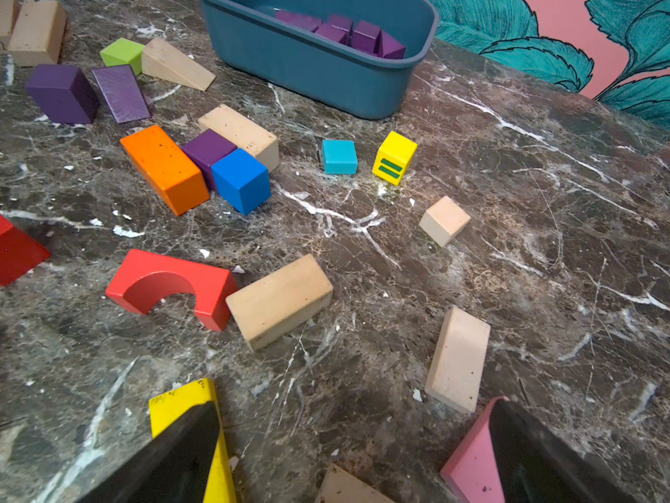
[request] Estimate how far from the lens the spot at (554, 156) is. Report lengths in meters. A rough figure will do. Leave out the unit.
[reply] 0.33
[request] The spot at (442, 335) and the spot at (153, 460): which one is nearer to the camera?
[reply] spot at (153, 460)
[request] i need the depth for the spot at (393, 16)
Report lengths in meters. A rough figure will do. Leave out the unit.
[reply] 0.35
